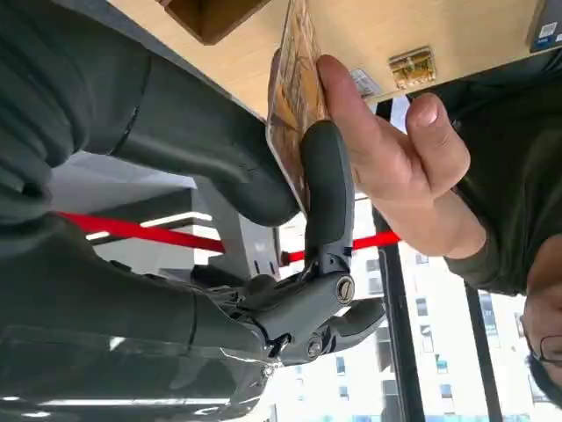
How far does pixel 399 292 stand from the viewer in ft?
10.511

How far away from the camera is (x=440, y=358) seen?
2.959m

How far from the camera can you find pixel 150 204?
3673mm

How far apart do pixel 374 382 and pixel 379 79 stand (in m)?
3.228

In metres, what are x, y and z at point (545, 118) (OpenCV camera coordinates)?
(0.526, -0.185, 0.705)

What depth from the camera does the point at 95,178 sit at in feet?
10.000

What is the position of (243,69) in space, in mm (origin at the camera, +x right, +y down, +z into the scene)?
(-47, -180, 493)

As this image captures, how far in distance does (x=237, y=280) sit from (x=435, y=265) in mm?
2363

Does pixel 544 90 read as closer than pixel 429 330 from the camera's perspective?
Yes

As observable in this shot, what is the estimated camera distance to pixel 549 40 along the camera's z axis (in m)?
0.440

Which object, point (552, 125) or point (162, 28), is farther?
point (552, 125)

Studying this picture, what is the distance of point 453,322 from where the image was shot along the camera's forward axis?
9.718 ft

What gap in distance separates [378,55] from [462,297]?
2.975m

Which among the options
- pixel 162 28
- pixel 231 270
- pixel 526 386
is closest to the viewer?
pixel 162 28

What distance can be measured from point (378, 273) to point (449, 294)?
0.649 m

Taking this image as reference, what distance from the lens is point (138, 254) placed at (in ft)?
11.973

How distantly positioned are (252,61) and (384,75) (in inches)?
7.32

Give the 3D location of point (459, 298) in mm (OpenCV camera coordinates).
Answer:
(1464, 717, 2973)

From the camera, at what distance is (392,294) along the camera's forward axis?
3.205m

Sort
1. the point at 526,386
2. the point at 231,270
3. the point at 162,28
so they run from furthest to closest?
1. the point at 526,386
2. the point at 231,270
3. the point at 162,28

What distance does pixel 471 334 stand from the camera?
2875mm

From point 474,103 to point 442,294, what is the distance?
259.2cm

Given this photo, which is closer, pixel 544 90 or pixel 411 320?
pixel 544 90
